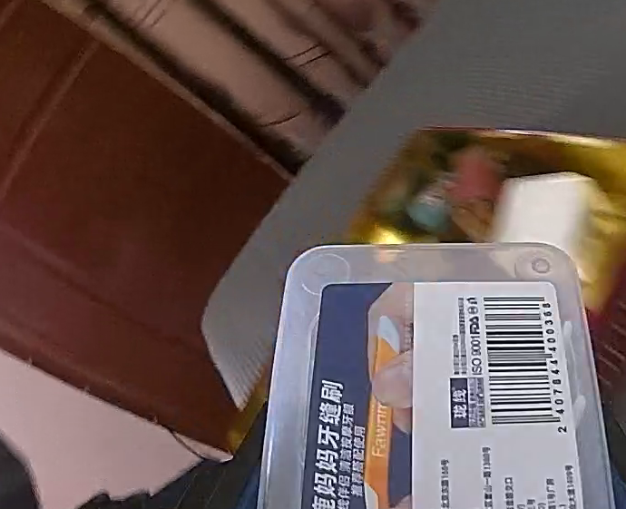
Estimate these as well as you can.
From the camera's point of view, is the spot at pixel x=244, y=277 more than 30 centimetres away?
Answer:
Yes.
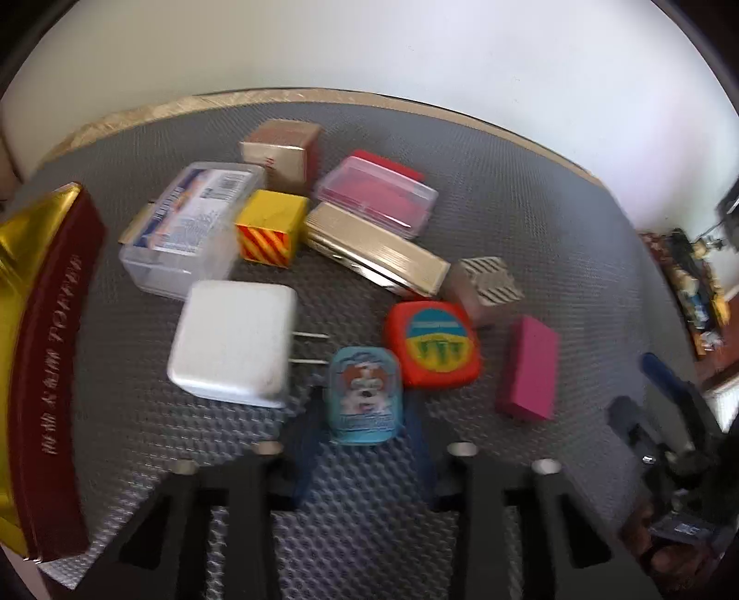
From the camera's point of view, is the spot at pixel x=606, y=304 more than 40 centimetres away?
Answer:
No.
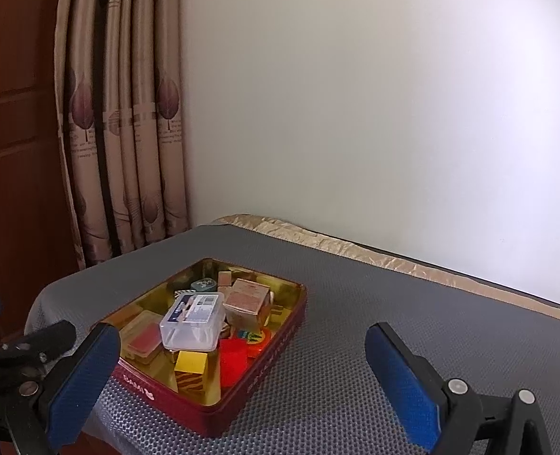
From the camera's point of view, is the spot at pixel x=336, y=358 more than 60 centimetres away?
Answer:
No.
